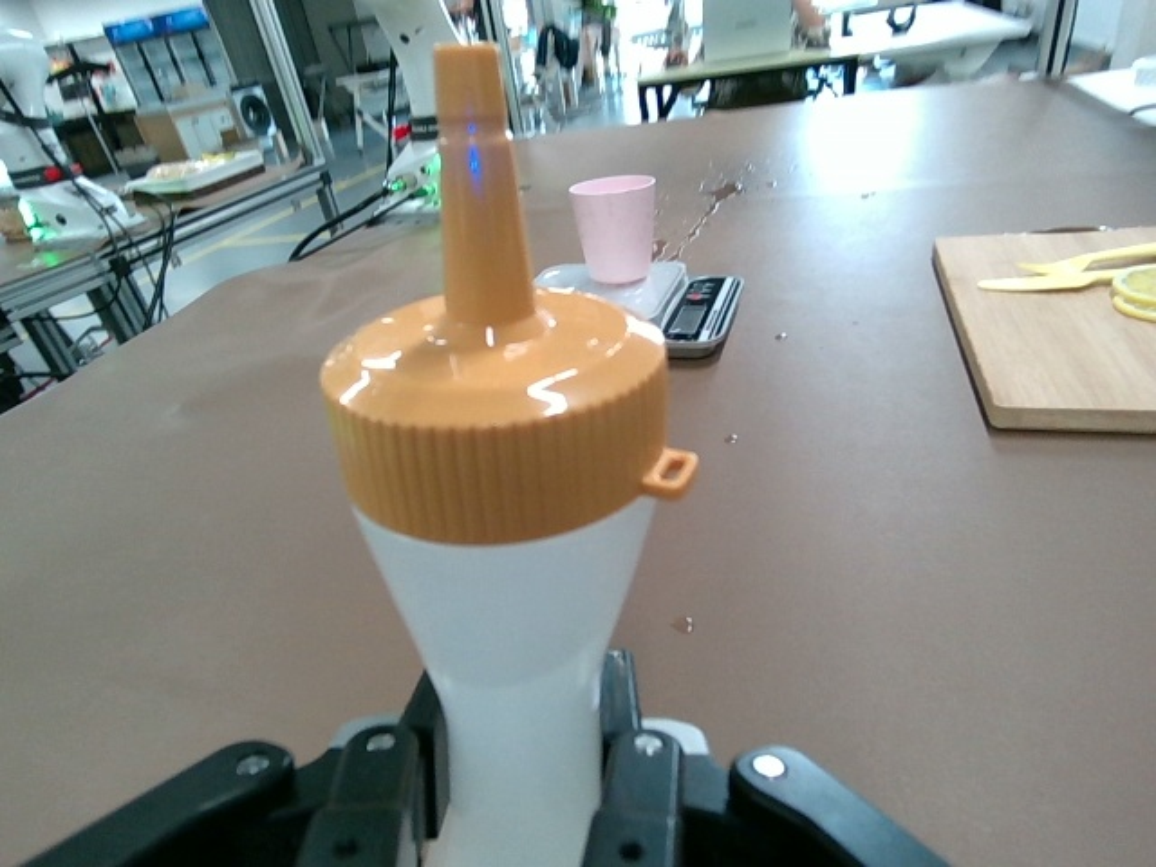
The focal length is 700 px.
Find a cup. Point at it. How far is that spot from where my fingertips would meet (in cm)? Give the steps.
Where the fingertips would meet: at (536, 690), depth ≈ 16.4 cm
Cup: at (611, 206), depth ≈ 58.9 cm
Ahead = object depth − fingertip depth = 58.9 − 16.4 = 42.5 cm
Right of the fingertips ≈ 3.5 cm
Down from the fingertips ≈ -25.4 cm
Distance = √(ahead² + right² + down²) = √(42.5² + 3.5² + (-25.4)²) = 49.6 cm
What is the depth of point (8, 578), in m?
0.45
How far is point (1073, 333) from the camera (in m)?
0.48
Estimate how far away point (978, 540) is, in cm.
35.5
